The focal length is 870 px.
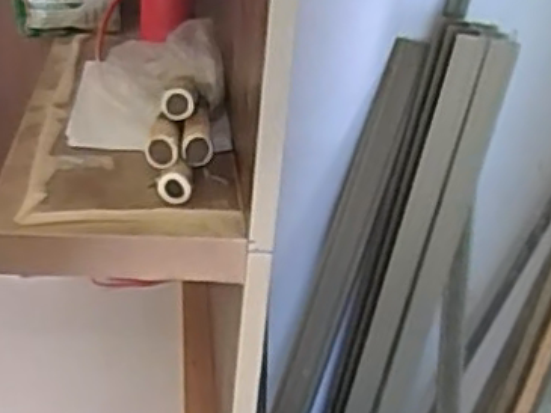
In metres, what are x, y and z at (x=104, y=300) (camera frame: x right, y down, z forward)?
(-0.215, 0.118, 1.073)

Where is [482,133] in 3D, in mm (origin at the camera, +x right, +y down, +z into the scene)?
(255, -92, 1116)

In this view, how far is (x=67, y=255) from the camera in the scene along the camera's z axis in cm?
63.6

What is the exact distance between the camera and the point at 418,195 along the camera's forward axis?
1193mm

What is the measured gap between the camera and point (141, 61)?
85.3cm

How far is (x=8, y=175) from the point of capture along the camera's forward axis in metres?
0.704

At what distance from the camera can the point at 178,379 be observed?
98.0 cm

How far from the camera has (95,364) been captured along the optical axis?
98.7cm

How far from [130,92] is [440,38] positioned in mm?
519

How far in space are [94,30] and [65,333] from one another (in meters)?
0.376

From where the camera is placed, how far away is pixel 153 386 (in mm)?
969

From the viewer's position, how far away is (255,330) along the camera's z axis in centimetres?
69.5

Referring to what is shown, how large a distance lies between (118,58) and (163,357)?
0.361 m

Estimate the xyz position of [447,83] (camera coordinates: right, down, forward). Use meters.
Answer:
(0.214, -0.156, 1.122)

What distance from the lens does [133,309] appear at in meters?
1.076
